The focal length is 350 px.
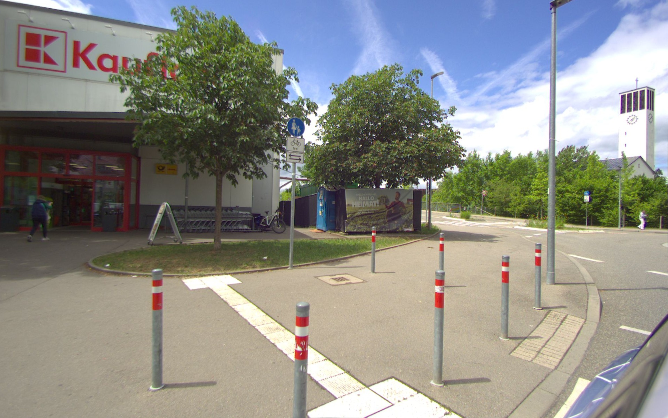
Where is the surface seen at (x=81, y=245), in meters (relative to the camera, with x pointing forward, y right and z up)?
(11.04, -7.94, -1.25)

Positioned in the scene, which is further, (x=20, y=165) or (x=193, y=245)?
(x=20, y=165)

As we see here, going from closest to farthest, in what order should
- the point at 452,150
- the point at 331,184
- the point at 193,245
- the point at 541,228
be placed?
the point at 193,245 < the point at 452,150 < the point at 331,184 < the point at 541,228

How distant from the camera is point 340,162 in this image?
14984 mm

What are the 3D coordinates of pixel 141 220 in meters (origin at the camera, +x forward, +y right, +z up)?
(18.21, -9.94, -0.79)

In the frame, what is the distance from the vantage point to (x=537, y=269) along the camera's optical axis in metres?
7.40

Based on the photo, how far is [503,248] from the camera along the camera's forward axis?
36.6 ft

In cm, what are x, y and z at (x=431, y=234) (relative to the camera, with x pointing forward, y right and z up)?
(1581, 465, -129)

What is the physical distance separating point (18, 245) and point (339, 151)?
12171mm

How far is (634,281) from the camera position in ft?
23.1

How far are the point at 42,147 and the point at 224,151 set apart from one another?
12.3m

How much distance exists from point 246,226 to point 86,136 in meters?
8.61

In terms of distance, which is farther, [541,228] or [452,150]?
[541,228]

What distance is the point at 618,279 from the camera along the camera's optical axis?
283 inches

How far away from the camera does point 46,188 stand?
1724cm

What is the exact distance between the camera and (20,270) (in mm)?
7454

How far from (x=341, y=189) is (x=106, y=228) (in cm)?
1069

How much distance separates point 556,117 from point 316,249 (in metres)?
6.53

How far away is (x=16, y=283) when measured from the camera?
245 inches

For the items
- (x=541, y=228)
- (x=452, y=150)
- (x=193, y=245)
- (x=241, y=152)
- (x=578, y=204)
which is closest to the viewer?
(x=241, y=152)

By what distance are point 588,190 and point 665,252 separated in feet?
79.0

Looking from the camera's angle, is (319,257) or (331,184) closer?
(319,257)

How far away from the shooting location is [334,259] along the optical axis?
840cm
